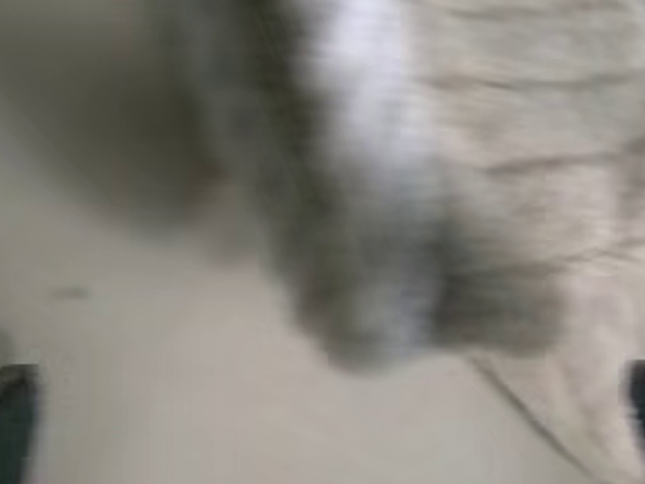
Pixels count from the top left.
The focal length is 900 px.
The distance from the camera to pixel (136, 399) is 11.4 cm.
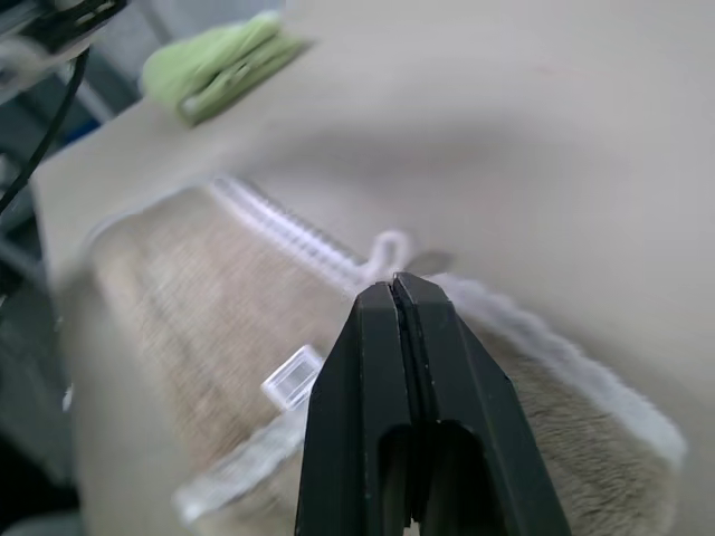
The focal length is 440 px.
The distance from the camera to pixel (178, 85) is 48.1 cm.
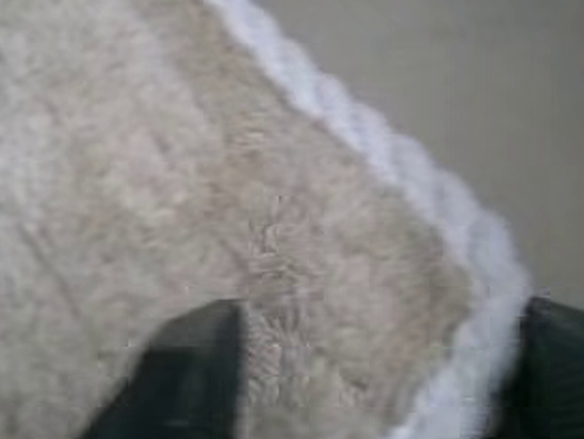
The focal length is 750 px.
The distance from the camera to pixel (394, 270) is 10.4 cm.
